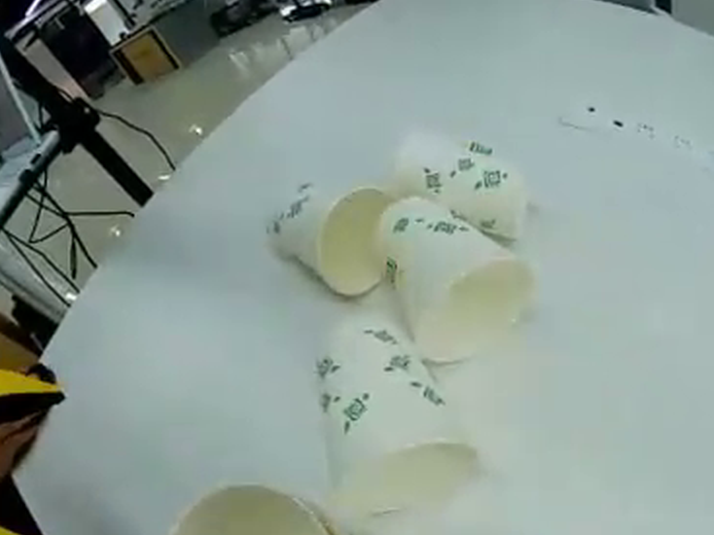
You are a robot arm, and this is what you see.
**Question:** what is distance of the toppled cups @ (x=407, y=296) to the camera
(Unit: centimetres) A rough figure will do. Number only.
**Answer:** 22

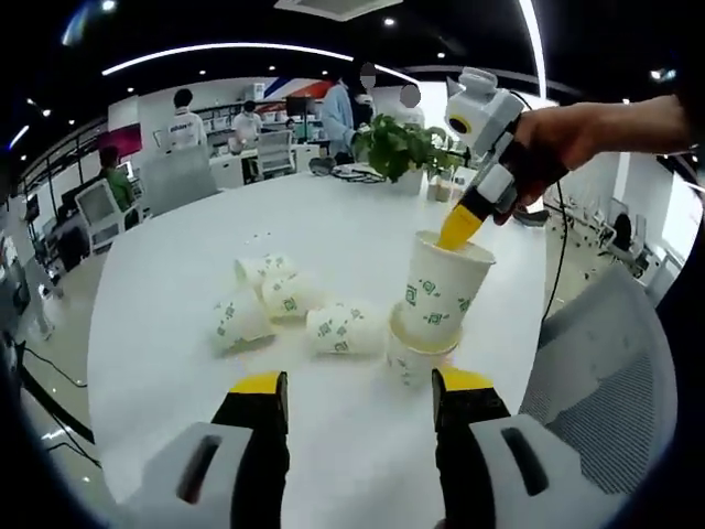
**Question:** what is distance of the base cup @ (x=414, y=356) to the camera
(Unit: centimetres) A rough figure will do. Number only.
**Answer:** 19

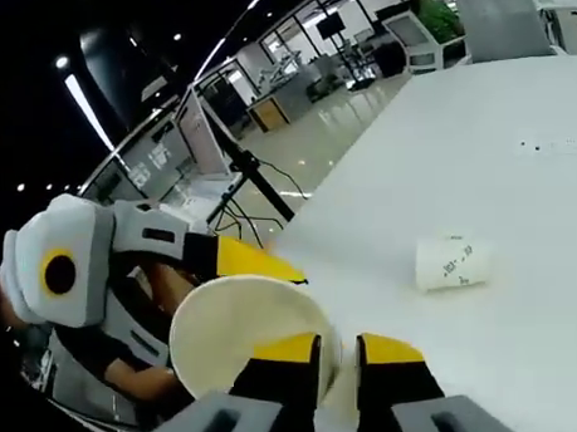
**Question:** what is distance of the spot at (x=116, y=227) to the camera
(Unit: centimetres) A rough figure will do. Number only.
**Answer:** 15

